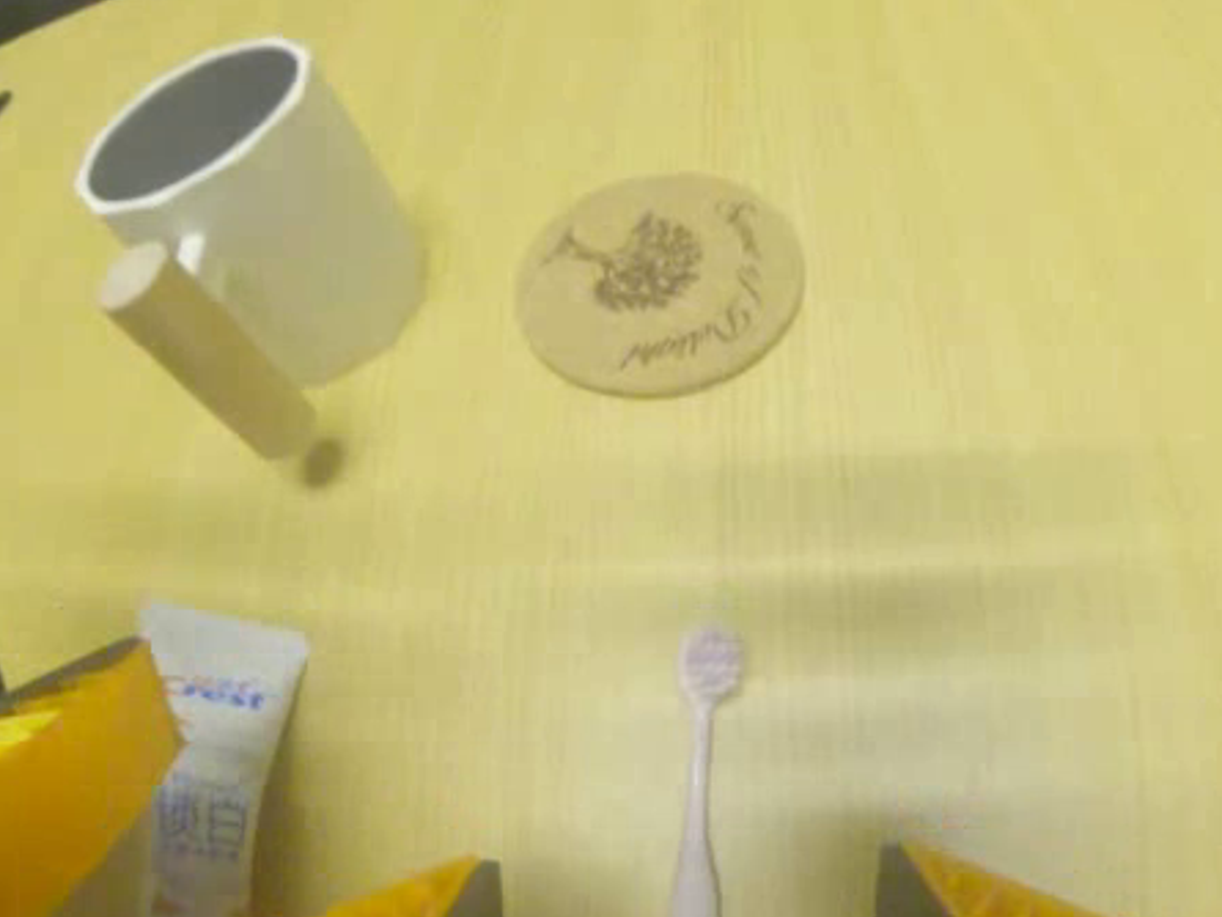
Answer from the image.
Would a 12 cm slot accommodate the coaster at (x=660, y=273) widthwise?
yep
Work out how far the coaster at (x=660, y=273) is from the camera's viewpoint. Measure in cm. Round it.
I'd say 27 cm.
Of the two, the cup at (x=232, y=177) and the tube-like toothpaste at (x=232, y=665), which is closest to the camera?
The closer one is the cup.
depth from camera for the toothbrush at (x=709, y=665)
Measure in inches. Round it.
I'd say 9 in.
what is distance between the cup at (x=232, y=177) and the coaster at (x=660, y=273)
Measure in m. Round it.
Approximately 0.14 m.
